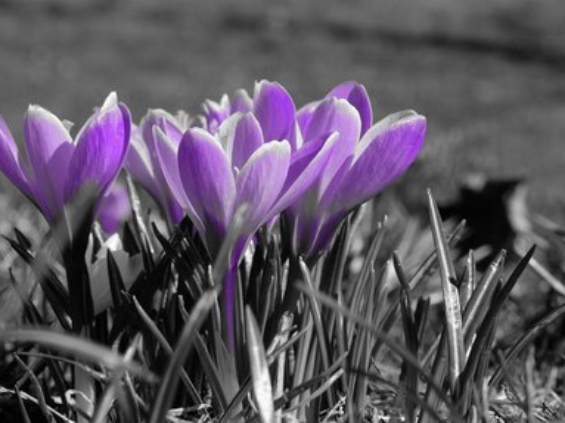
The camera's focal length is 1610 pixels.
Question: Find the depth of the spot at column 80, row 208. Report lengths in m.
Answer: Approx. 0.520 m

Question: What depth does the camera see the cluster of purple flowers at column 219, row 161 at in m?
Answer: Approx. 0.497 m

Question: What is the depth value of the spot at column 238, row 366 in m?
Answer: Approx. 0.540 m

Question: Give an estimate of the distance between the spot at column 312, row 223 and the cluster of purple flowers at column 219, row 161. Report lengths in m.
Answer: Approx. 0.051 m

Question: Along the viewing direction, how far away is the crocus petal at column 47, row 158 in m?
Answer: Approx. 0.517 m

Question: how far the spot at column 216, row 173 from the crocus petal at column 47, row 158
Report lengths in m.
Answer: Approx. 0.059 m

